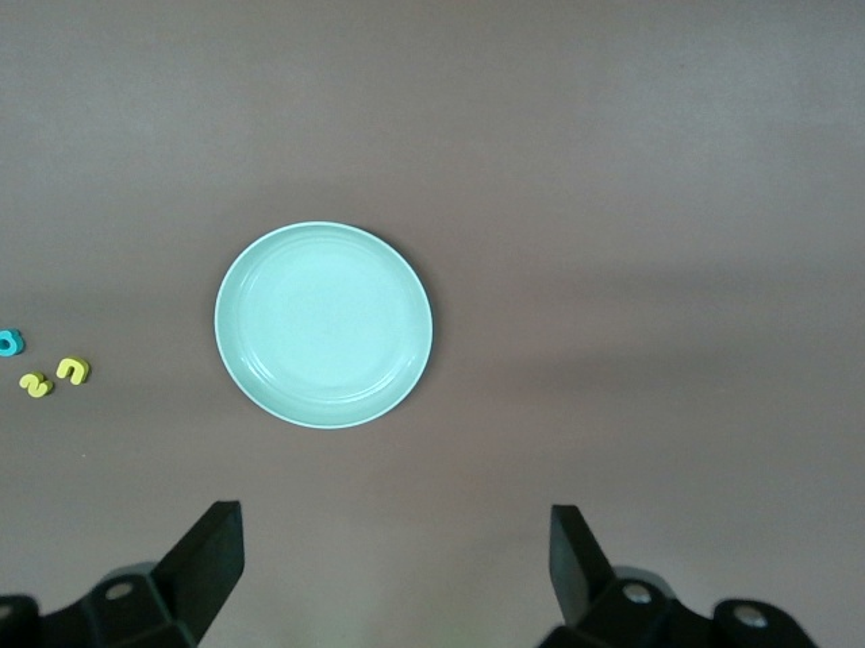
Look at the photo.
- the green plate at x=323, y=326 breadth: 199 millimetres.
